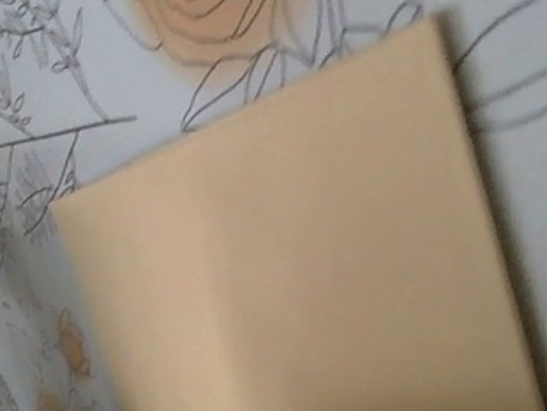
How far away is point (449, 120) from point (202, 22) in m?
0.039

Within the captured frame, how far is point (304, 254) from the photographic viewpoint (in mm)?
81

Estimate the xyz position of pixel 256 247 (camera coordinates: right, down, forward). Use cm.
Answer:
(-0.2, 0.6, 8.8)

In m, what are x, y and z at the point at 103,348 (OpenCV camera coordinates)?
(-0.037, 0.031, 0.148)

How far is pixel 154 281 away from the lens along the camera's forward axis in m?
0.117

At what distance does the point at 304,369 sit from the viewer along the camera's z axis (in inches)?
3.46

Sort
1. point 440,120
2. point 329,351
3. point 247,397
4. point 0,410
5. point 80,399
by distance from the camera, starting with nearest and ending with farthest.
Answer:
point 440,120, point 329,351, point 247,397, point 80,399, point 0,410

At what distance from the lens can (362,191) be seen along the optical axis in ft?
0.232

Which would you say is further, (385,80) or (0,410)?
(0,410)

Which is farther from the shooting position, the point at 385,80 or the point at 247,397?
the point at 247,397

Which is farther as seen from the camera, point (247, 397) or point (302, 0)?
point (247, 397)

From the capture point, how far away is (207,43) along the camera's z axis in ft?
0.287

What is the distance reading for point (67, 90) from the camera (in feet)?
0.411

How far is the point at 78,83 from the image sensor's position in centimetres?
12.1

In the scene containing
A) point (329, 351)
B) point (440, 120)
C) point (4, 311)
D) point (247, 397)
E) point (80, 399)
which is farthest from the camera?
point (4, 311)

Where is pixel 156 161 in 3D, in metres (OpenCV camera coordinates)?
(-0.018, -0.007, 0.105)

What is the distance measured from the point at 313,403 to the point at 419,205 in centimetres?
3.5

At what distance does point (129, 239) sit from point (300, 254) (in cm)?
4.8

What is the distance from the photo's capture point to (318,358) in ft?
0.278

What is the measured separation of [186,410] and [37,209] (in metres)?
0.064

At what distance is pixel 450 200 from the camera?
2.46 inches

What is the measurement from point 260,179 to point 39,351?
0.441 ft

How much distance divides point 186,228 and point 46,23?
0.051 meters
